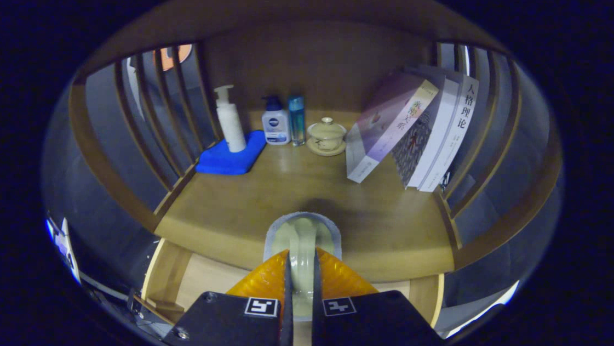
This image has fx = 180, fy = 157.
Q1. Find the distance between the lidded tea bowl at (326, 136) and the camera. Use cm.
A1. 34.8 centimeters

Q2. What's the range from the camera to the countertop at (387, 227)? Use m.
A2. 0.240 meters

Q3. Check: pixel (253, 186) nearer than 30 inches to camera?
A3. yes

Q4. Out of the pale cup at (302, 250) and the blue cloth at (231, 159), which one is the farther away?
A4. the blue cloth

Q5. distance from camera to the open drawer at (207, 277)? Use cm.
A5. 26.5 centimeters

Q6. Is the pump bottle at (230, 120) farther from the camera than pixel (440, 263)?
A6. yes

